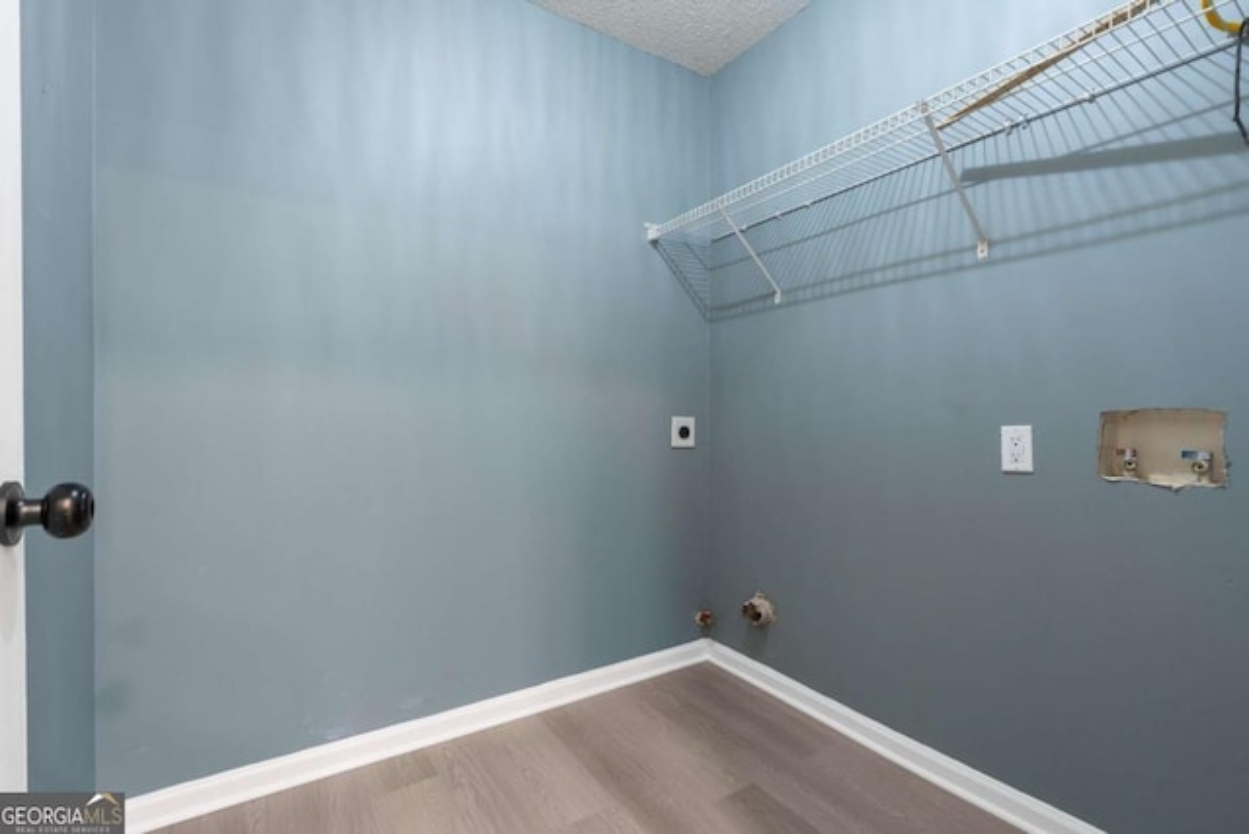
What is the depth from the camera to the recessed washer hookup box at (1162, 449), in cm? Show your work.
Opposite edges: (1097, 449), (1226, 449)
Actual span across the line of sight ~ 27.4 cm
Apparent span = 1226 - 1097 = 129 px
Focal length ~ 510 px
Depth = focal length * actual span / apparent span = 510 * 27.4 / 129 = 108.3 cm
